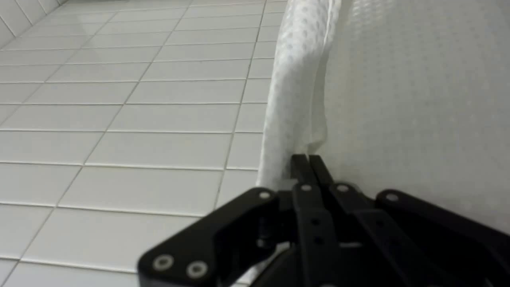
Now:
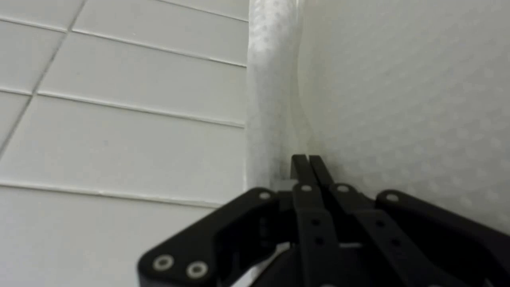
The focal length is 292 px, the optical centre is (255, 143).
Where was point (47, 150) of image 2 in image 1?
hidden
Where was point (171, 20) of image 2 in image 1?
hidden
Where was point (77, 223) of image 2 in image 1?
out of view
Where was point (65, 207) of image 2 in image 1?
out of view
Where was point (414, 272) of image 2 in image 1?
on the gripper
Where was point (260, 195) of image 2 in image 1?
on the gripper
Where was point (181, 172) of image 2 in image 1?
hidden
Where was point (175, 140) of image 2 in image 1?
hidden
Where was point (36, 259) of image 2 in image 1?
out of view
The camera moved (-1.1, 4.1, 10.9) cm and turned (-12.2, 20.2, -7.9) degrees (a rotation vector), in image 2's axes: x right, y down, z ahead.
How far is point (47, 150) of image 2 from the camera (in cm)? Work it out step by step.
In image 1: hidden, so can't triangulate
Depth by eye ≈ 21.7 cm
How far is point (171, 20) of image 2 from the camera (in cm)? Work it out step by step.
In image 1: hidden, so can't triangulate
Depth by eye ≈ 31.9 cm
